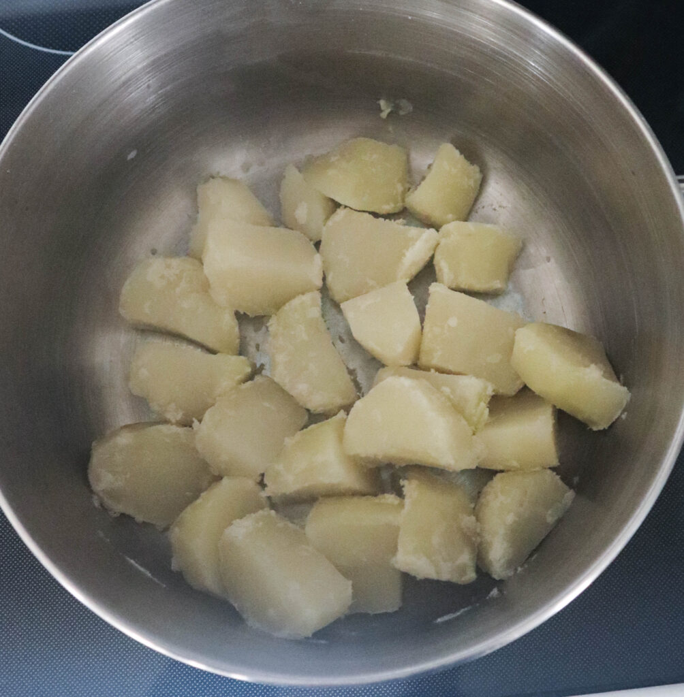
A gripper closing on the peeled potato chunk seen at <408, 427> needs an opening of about 0.029m.
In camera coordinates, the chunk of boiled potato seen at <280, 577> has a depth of 0.335m.
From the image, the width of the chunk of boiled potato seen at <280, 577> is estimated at 0.033m.
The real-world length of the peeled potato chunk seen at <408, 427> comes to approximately 0.043m.
